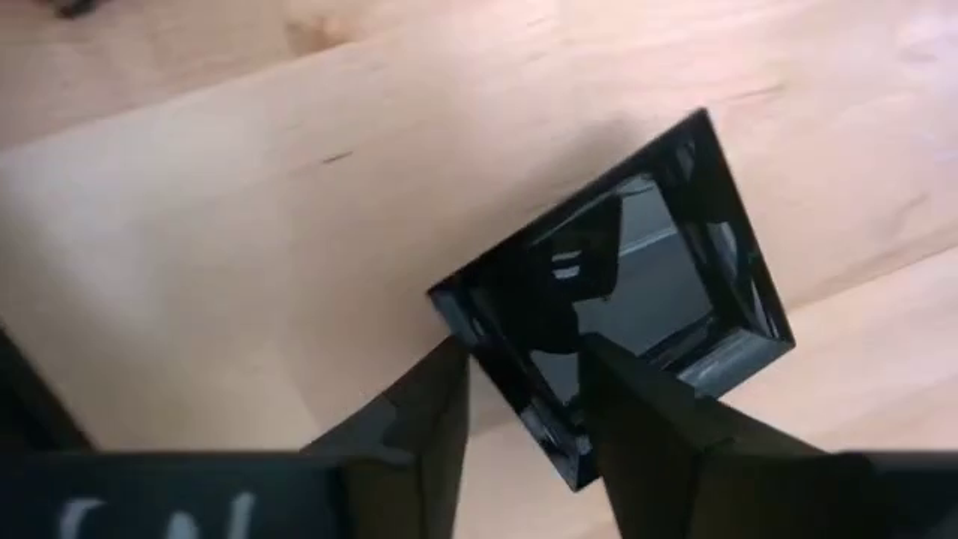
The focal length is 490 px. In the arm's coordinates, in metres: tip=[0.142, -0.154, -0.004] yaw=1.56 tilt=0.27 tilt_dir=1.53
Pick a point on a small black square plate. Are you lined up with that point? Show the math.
Small black square plate: pixel (621, 306)
Where the gripper would land: (527, 358)
Offset right in the picture ≈ 0.018 m
Offset up in the picture ≈ 0.015 m
Picture right, in the arm's axes = (cos(yaw), sin(yaw)) = (cos(1.56), sin(1.56)) = (0.011, 1.000)
Picture up, in the arm's axes = (-sin(yaw), cos(yaw)) = (-1.000, 0.011)
Move = offset right × picture right + offset up × picture up = 0.018 × (0.011, 1.000) + 0.015 × (-1.000, 0.011) = (-0.015, 0.018) m
Goal = tip + move = (0.142, -0.154) + (-0.015, 0.018) = (0.127, -0.136) m
Length of the move = √((-0.015)² + 0.018²) = 0.023 m
Lined up (within 0.02 m)? 0.023 ≥ 0.02, so no
